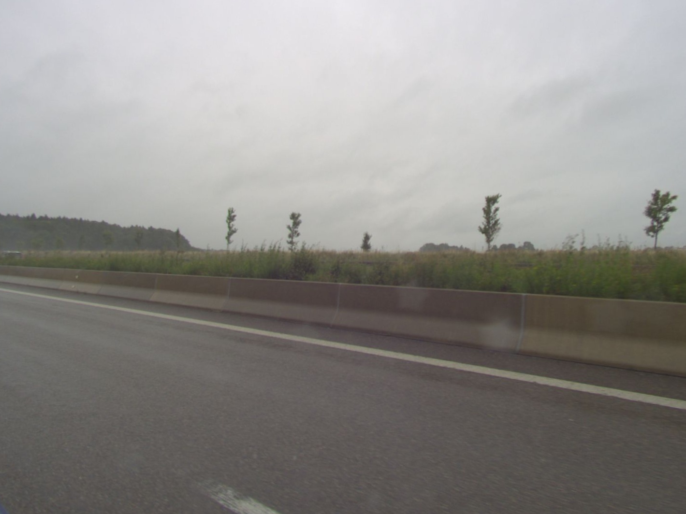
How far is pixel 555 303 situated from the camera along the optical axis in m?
6.60

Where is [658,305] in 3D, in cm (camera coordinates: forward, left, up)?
(570, -374, -56)

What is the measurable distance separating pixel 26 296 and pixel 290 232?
30.2 metres

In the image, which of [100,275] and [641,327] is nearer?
[641,327]

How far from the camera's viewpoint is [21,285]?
68.5 ft

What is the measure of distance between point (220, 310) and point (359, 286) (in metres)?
3.51

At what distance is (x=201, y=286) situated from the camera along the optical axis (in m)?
12.1

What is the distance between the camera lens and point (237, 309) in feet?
35.3

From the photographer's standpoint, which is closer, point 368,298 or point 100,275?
point 368,298

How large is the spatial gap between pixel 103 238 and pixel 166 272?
215 feet

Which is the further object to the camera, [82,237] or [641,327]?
[82,237]

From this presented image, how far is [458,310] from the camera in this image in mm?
7408

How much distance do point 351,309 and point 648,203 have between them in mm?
25116

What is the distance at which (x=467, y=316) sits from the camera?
7260 mm

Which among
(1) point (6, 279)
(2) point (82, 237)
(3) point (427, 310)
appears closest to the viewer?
(3) point (427, 310)

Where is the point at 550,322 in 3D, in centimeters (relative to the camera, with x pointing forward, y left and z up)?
(644, -278, -85)

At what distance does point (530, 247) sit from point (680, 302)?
962 inches

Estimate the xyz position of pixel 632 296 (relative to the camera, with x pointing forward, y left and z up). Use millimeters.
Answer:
(6331, -3816, -508)

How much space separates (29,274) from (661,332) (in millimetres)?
22940

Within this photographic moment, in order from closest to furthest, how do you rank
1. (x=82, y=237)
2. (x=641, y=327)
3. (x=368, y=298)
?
1. (x=641, y=327)
2. (x=368, y=298)
3. (x=82, y=237)

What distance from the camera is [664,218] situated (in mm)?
26565

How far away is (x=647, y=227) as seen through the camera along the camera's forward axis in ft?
87.9

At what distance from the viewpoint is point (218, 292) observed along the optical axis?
11527mm
